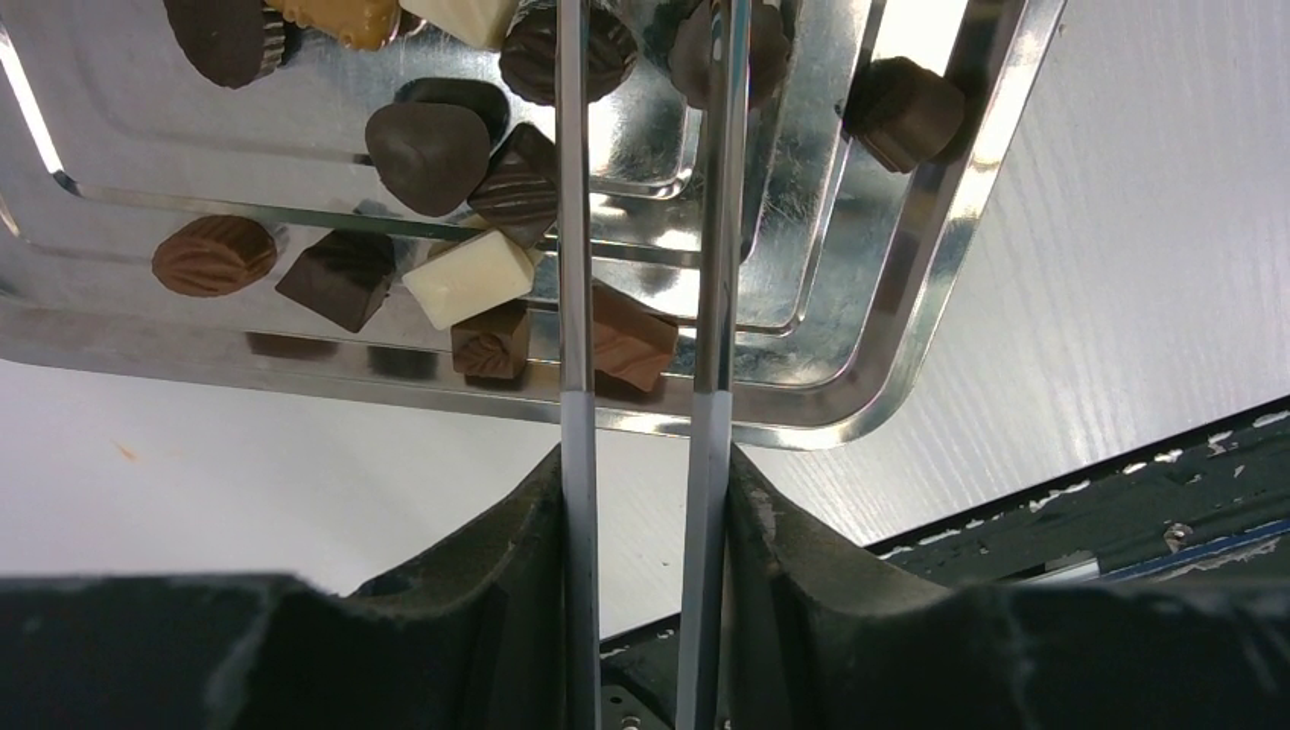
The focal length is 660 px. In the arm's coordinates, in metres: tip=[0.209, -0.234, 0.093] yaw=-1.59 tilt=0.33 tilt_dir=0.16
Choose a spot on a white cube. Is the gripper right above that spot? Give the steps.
White cube: at (476, 277)
Where the gripper would land: (663, 292)
Gap right in the picture: about -0.055 m
Gap up in the picture: about 0.013 m
Picture right, in the arm's axes = (cos(yaw), sin(yaw)) = (cos(-1.59), sin(-1.59)) = (-0.019, -1.000)
Picture up, in the arm's axes = (-sin(yaw), cos(yaw)) = (1.000, -0.019)
Move = gap right * picture right + gap up * picture up = -0.055 * (-0.019, -1.000) + 0.013 * (1.000, -0.019) = (0.014, 0.055) m
Goal = tip + move = (0.209, -0.234) + (0.014, 0.055) = (0.223, -0.179) m
Length of the move = sqrt(0.014^2 + 0.055^2) = 0.057 m
Lined up (within 0.02 m)? 0.057 >= 0.02, so no
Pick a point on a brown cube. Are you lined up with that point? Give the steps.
Brown cube: at (490, 338)
Where the gripper would land: (663, 292)
Gap right in the picture: about -0.055 m
Gap up in the picture: about -0.010 m
Picture right, in the arm's axes = (cos(yaw), sin(yaw)) = (cos(-1.59), sin(-1.59)) = (-0.019, -1.000)
Picture up, in the arm's axes = (-sin(yaw), cos(yaw)) = (1.000, -0.019)
Move = gap right * picture right + gap up * picture up = -0.055 * (-0.019, -1.000) + (-0.010) * (1.000, -0.019) = (-0.009, 0.055) m
Goal = tip + move = (0.209, -0.234) + (-0.009, 0.055) = (0.200, -0.179) m
Length of the move = sqrt((-0.009)^2 + 0.055^2) = 0.056 m
Lined up (within 0.02 m)? 0.056 >= 0.02, so no
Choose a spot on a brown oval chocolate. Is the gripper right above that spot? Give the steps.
Brown oval chocolate: at (216, 257)
Where the gripper would land: (663, 292)
Gap right in the picture: about -0.137 m
Gap up in the picture: about 0.017 m
Picture right, in the arm's axes = (cos(yaw), sin(yaw)) = (cos(-1.59), sin(-1.59)) = (-0.019, -1.000)
Picture up, in the arm's axes = (-sin(yaw), cos(yaw)) = (1.000, -0.019)
Move = gap right * picture right + gap up * picture up = -0.137 * (-0.019, -1.000) + 0.017 * (1.000, -0.019) = (0.020, 0.137) m
Goal = tip + move = (0.209, -0.234) + (0.020, 0.137) = (0.229, -0.097) m
Length of the move = sqrt(0.020^2 + 0.137^2) = 0.138 m
Lined up (within 0.02 m)? 0.138 >= 0.02, so no
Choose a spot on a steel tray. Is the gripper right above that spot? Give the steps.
Steel tray: at (140, 148)
Where the gripper would land: (663, 292)
Gap right in the picture: about -0.160 m
Gap up in the picture: about 0.047 m
Picture right, in the arm's axes = (cos(yaw), sin(yaw)) = (cos(-1.59), sin(-1.59)) = (-0.019, -1.000)
Picture up, in the arm's axes = (-sin(yaw), cos(yaw)) = (1.000, -0.019)
Move = gap right * picture right + gap up * picture up = -0.160 * (-0.019, -1.000) + 0.047 * (1.000, -0.019) = (0.050, 0.159) m
Goal = tip + move = (0.209, -0.234) + (0.050, 0.159) = (0.259, -0.075) m
Length of the move = sqrt(0.050^2 + 0.159^2) = 0.167 m
Lined up (within 0.02 m)? 0.167 >= 0.02, so no
